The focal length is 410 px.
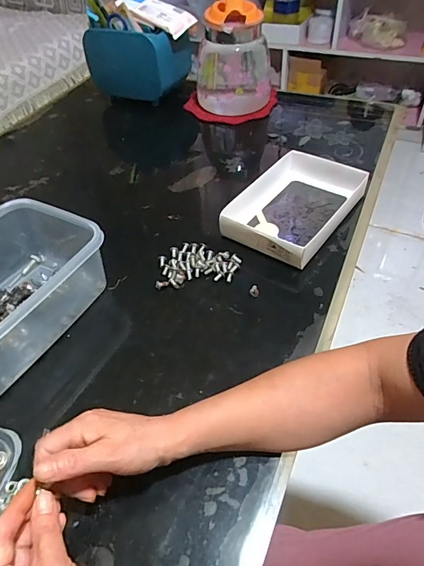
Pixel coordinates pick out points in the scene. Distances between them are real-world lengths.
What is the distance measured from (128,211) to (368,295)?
2.273 feet

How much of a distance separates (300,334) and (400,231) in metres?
0.919

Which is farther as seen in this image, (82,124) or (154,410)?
(82,124)

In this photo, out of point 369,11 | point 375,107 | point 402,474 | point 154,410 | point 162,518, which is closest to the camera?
point 162,518

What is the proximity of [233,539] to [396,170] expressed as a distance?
4.900ft

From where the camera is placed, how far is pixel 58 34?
1.379 metres

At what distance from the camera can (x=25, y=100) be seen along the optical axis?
4.221ft

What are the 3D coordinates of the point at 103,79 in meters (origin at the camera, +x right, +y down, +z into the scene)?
(-0.234, -0.440, 0.874)

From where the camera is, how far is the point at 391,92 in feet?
5.923

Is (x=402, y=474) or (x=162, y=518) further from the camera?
(x=402, y=474)

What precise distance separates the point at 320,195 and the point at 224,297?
26.5 cm

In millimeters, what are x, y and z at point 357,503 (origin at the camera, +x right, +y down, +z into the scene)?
(271, 410, 752)

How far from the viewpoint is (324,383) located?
360 mm

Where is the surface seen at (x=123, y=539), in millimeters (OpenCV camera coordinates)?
(-74, 215, 339)

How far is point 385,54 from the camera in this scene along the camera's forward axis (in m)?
1.683

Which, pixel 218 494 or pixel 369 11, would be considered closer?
pixel 218 494

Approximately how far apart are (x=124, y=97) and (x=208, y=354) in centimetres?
68.7

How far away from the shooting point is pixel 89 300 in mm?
509

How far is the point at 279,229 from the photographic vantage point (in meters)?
0.592

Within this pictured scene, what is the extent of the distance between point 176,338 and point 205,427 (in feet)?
0.469

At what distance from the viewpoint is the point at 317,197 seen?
647 millimetres

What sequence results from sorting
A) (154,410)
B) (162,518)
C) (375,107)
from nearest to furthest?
(162,518) < (154,410) < (375,107)

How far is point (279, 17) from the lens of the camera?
5.679 ft
